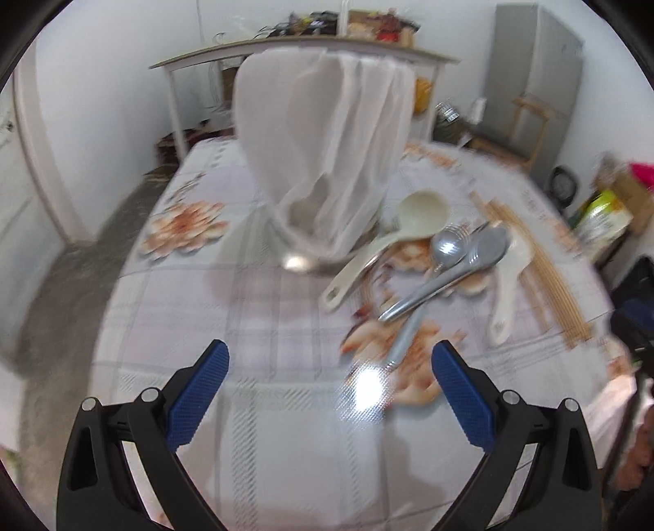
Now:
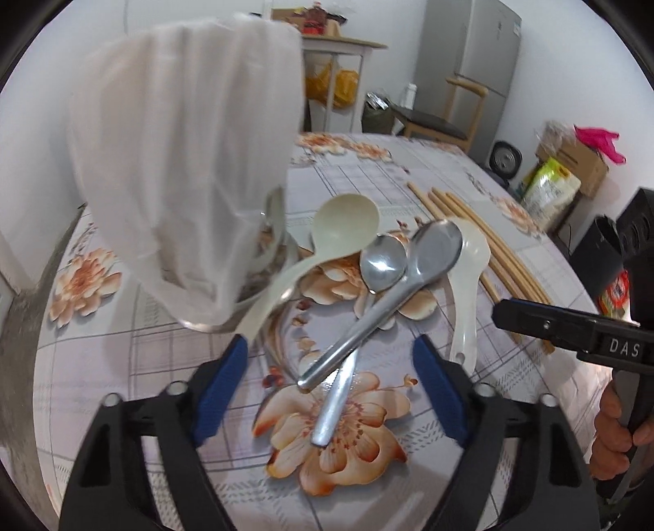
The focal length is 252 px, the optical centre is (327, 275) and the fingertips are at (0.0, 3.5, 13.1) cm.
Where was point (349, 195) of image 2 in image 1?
[425, 193]
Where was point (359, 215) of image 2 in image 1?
[434, 209]
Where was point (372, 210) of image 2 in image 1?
[444, 208]
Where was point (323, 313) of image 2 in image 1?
[400, 275]
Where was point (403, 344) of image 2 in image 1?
[457, 309]
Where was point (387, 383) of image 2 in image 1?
[442, 334]
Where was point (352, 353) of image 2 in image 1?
[419, 306]
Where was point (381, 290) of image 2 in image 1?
[445, 267]
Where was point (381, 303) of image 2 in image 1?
[443, 276]
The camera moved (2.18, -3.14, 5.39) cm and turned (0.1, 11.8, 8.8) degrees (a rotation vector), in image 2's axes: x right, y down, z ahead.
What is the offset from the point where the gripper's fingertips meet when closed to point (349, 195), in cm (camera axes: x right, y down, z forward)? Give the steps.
Match in image 1: (425, 193)
Lens distortion: small
Without the rotation = (425, 193) rotated by (-0.1, -11.8, -8.8) degrees = (356, 188)
Disparity in x = 356 - 349 = 7 px, too small to triangulate
Estimated depth ≈ 20.9 cm
Right of the camera ≈ 1.9 cm
Down from the camera ≈ -6.8 cm
From the fingertips = (right, down, depth) - fingertips = (1.9, -6.8, 20.9) - (0.0, 3.5, 13.1) = (1.9, -10.3, 7.8) cm
Between the fingers? no
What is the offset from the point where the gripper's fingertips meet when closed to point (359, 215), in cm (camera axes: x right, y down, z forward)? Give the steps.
Match in image 1: (434, 209)
Lens distortion: too large to triangulate
Estimated depth ≈ 20.2 cm
Right of the camera ≈ 2.7 cm
Down from the camera ≈ -4.9 cm
From the fingertips = (right, down, depth) - fingertips = (2.7, -4.9, 20.2) - (0.0, 3.5, 13.1) = (2.7, -8.4, 7.1) cm
Between the fingers? no
